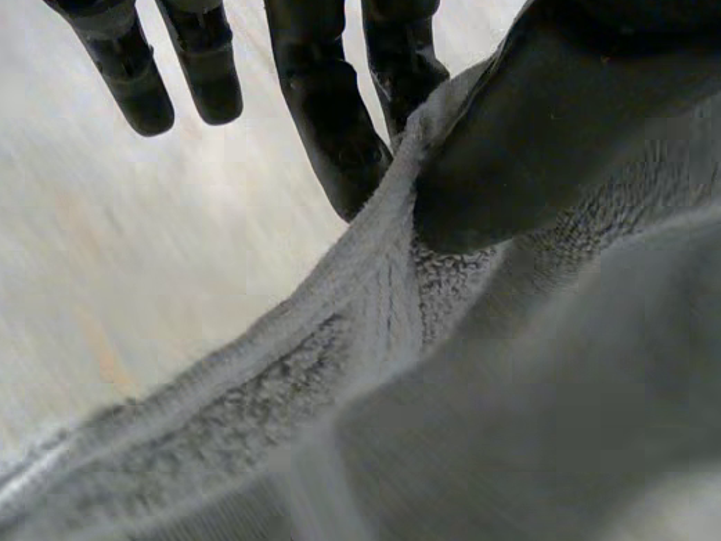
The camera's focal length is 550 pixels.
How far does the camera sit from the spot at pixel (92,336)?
~58.7 cm.
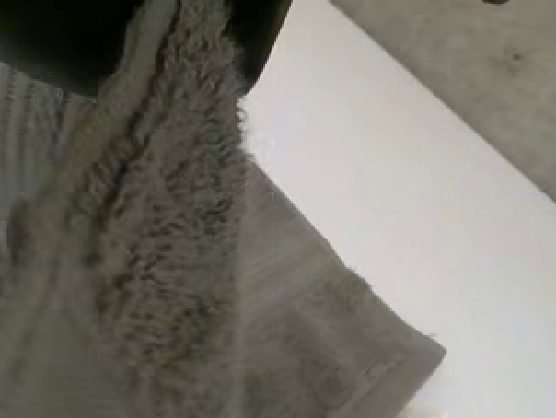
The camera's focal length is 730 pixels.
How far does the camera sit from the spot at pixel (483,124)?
~71.1 cm.
